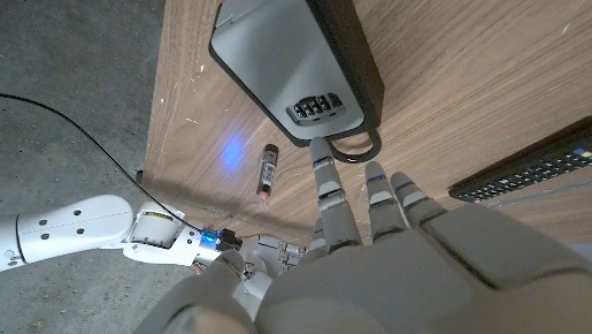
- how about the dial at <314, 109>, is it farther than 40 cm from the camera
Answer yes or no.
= no
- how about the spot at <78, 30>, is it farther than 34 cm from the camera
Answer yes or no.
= yes
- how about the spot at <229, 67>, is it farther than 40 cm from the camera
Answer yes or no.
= no
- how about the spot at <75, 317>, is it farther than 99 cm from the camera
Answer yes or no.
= no
